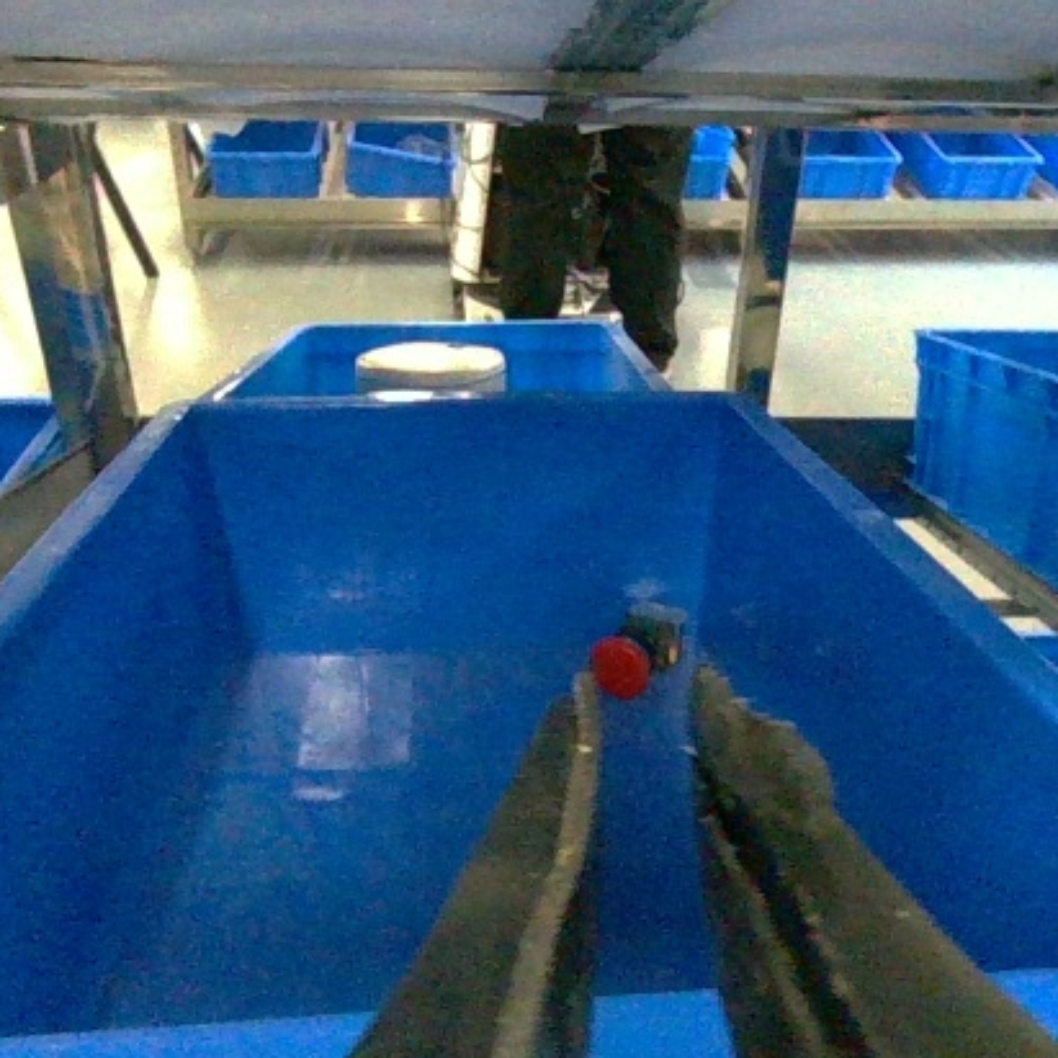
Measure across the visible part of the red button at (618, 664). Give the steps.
Actual span: about 4.0 cm
Edges: (597, 643), (644, 690)
Apparent span = sqrt((644 - 597)^2 + (690 - 643)^2) = 66 px
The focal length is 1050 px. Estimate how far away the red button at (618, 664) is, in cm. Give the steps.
Depth = focal length * actual span / apparent span = 1050 * 4.0 / 66 = 63.6 cm
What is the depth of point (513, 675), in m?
0.652
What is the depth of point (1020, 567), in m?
0.884
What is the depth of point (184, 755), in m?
0.538
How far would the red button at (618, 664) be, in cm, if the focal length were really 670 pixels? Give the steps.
Depth = focal length * actual span / apparent span = 670 * 4.0 / 66 = 40.6 cm
